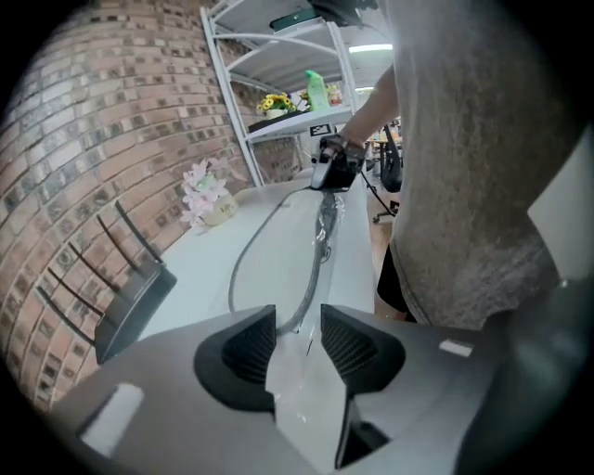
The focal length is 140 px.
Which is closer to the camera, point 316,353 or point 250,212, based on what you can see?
point 316,353

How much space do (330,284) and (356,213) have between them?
0.572ft

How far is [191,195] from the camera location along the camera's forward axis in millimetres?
336

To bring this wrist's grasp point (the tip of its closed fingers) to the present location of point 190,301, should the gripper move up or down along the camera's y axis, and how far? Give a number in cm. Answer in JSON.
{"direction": "down", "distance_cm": 6.2}

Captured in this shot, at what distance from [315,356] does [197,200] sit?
0.426 meters

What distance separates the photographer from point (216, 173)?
36.0 centimetres

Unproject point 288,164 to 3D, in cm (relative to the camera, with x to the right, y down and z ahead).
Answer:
(-8.1, -66.5, 123.4)

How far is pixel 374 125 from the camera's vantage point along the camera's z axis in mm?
271

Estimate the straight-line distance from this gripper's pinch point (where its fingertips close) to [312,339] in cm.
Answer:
5.7

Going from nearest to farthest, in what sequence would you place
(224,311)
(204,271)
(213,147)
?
(224,311)
(204,271)
(213,147)

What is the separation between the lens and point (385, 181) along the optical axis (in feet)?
3.588

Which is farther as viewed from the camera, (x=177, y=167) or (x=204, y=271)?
(x=177, y=167)

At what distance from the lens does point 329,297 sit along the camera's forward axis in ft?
0.517

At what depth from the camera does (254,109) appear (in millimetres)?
757

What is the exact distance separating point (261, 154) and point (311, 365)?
1061 millimetres

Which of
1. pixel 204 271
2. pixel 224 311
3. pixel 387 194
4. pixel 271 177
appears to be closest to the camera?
pixel 224 311

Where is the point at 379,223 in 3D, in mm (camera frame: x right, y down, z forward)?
(889, -130, 1381)

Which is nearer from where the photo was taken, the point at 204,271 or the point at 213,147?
the point at 204,271

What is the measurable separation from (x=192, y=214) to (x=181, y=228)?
7.41 inches

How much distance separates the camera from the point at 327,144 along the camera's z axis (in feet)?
0.953

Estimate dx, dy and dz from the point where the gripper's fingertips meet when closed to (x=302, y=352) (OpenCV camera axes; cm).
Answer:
(-0.3, 6.4, 0.6)

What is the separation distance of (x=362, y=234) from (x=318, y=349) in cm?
18.5

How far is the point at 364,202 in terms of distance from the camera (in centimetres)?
31.1

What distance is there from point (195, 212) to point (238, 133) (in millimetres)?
563

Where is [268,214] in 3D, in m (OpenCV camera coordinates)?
(-0.077, -0.056, 0.380)

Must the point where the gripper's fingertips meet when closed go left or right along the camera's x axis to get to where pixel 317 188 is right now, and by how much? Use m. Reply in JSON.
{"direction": "right", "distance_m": 0.038}

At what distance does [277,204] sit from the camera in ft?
1.392
